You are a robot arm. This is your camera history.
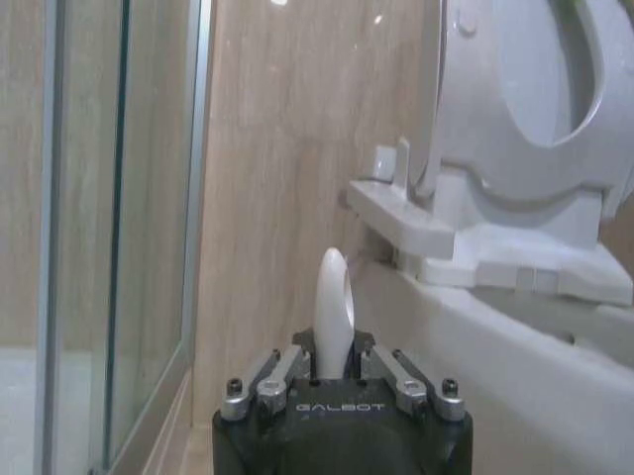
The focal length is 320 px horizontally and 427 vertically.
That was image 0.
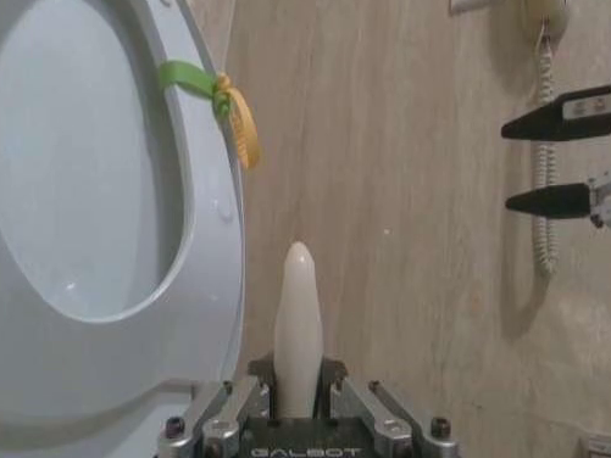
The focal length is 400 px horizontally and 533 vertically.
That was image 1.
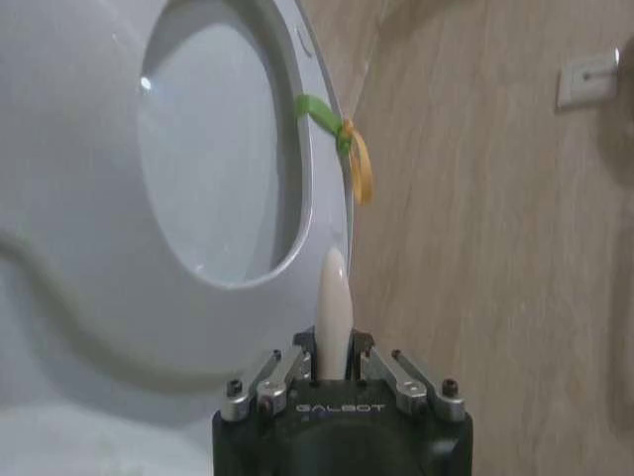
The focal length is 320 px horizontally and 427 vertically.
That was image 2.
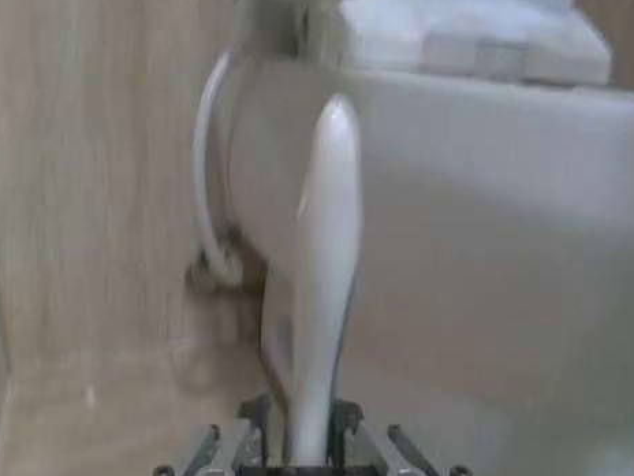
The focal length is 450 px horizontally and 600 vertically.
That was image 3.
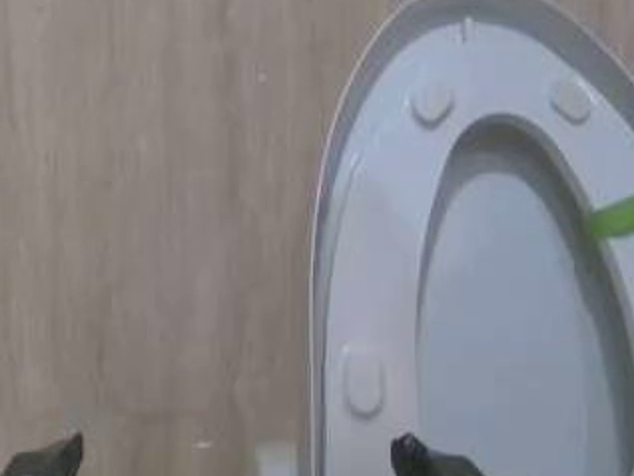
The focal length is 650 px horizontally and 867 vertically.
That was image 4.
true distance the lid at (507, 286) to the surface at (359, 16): 38.1 cm
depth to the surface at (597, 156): 65.7 cm
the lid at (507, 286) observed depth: 67.8 cm
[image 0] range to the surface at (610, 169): 53.9 cm
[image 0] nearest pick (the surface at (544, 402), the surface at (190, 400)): the surface at (544, 402)
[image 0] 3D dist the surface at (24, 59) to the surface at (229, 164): 47.5 cm
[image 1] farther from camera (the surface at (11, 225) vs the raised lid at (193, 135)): the raised lid at (193, 135)
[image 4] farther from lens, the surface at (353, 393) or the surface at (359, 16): the surface at (359, 16)
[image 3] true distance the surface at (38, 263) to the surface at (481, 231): 67.8 cm
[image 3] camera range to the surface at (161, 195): 76.2 cm
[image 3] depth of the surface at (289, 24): 53.8 cm
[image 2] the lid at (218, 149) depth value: 38.6 cm
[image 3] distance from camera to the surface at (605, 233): 27.2 cm
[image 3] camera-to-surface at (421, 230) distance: 34.9 cm
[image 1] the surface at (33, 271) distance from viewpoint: 32.9 cm
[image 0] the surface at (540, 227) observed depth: 56.7 cm
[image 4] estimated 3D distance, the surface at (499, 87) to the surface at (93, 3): 52.7 cm
